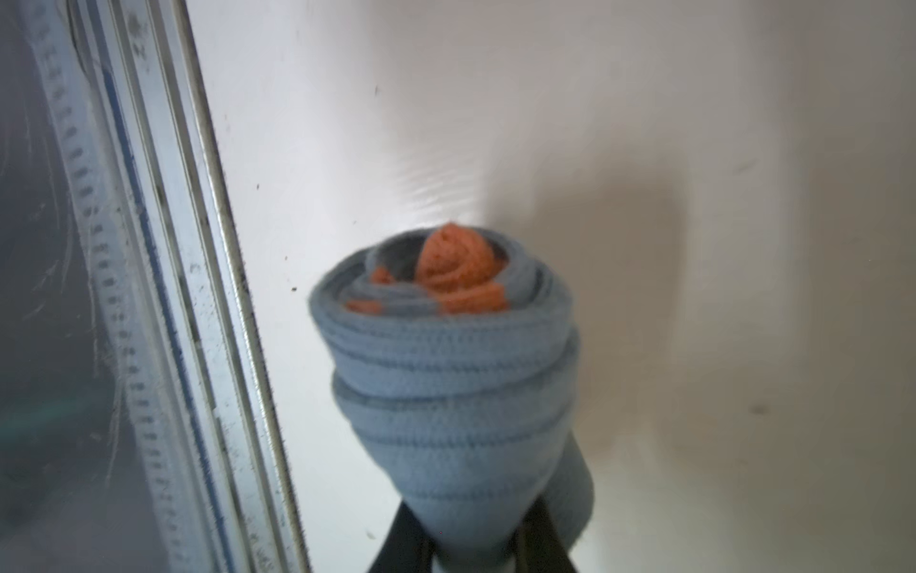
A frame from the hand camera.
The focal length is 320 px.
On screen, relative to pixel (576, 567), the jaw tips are higher.
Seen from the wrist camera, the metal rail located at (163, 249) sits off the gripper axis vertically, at 1.7cm up.
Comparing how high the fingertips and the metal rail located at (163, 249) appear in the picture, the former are lower.
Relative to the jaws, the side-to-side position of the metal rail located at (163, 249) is 17.7cm left.
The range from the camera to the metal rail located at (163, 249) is 18.9cm.
